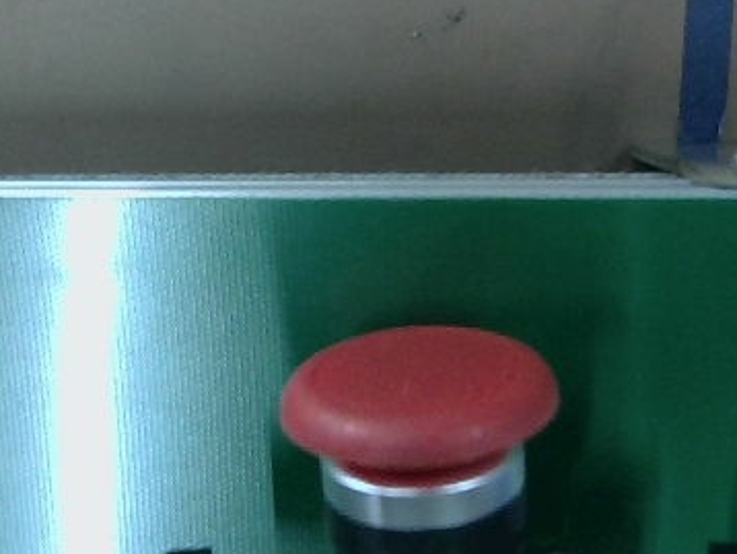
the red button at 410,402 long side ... 1.6 inches
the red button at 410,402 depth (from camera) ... 5.4 inches
